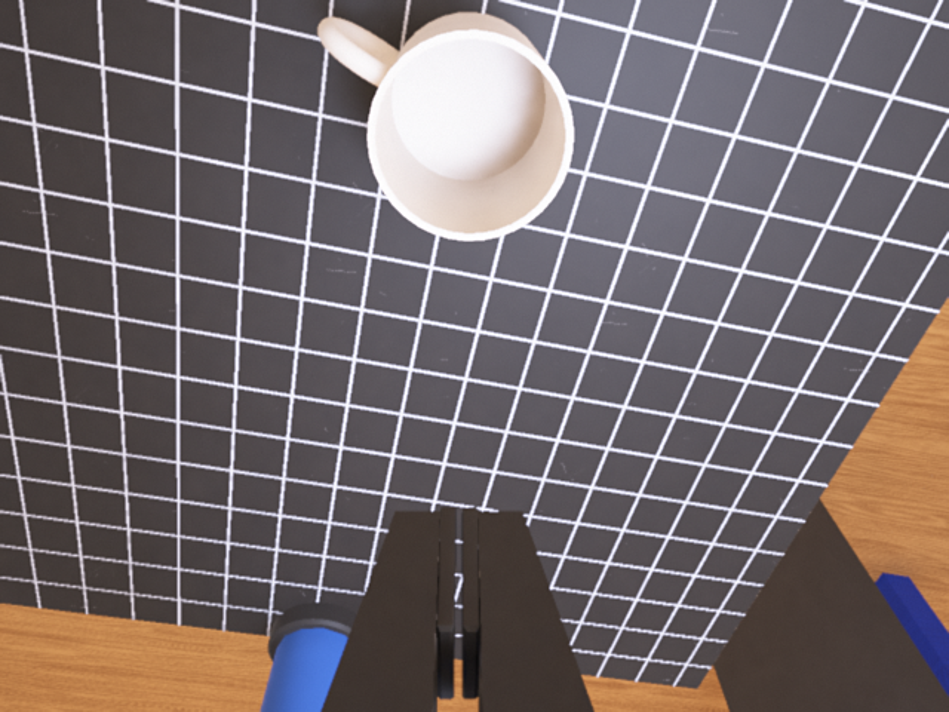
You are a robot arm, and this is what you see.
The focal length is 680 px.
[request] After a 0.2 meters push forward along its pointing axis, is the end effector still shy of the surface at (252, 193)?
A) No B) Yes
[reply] B) Yes
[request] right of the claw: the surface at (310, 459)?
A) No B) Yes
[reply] A) No
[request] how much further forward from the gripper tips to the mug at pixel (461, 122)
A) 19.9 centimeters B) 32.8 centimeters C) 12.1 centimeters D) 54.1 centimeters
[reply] B) 32.8 centimeters
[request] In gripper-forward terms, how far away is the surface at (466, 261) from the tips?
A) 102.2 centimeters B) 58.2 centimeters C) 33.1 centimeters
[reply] C) 33.1 centimeters
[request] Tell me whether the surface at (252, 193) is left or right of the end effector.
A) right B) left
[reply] B) left
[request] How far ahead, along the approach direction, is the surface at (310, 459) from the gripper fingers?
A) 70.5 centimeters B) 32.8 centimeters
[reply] B) 32.8 centimeters
